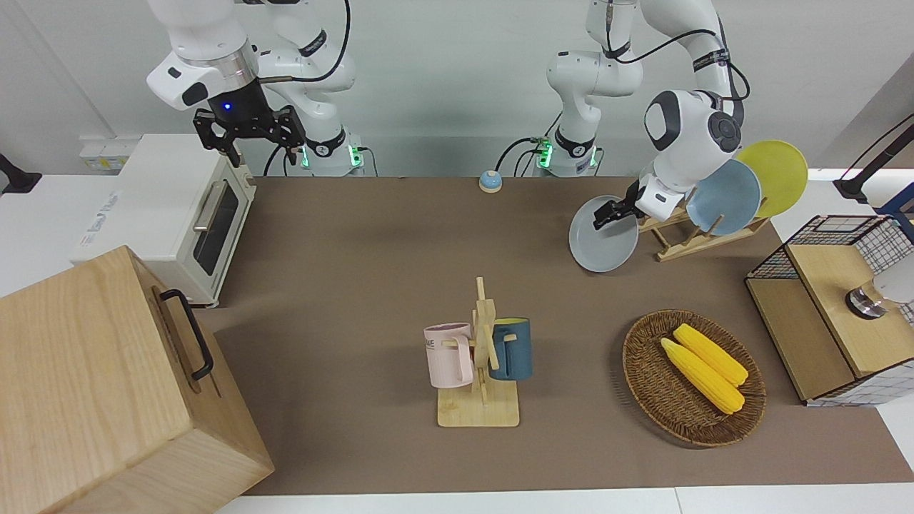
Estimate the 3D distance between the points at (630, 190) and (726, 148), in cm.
20.9
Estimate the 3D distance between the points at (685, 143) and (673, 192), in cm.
10.0
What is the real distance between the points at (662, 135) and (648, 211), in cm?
14.0
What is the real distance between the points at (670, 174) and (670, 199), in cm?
5.2
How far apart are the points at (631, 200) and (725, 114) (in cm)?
23.2
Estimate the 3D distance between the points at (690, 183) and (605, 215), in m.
0.182
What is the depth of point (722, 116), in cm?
72.9
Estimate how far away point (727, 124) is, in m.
0.727
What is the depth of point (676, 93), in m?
0.786
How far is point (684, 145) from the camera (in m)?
0.758
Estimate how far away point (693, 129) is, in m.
0.744
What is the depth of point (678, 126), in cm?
76.9
